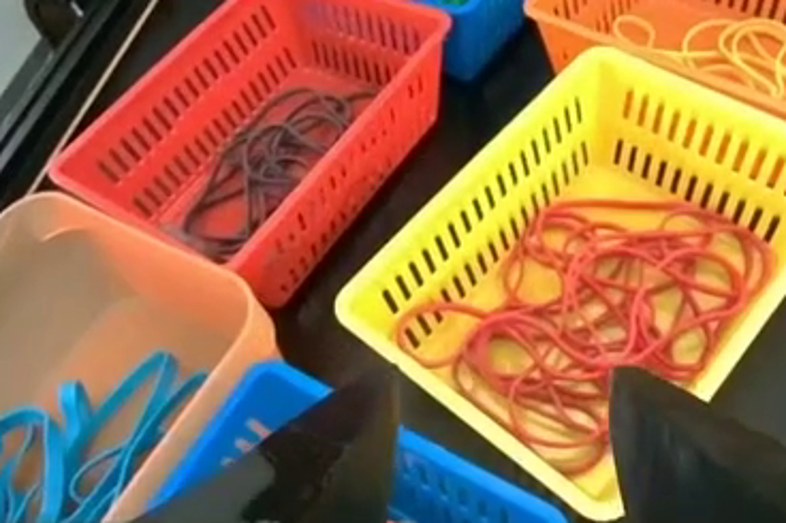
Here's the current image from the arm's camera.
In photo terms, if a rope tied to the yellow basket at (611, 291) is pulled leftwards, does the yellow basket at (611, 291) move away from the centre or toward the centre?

toward the centre

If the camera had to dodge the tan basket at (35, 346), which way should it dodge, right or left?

right

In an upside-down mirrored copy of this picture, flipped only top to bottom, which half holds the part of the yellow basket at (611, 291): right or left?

right

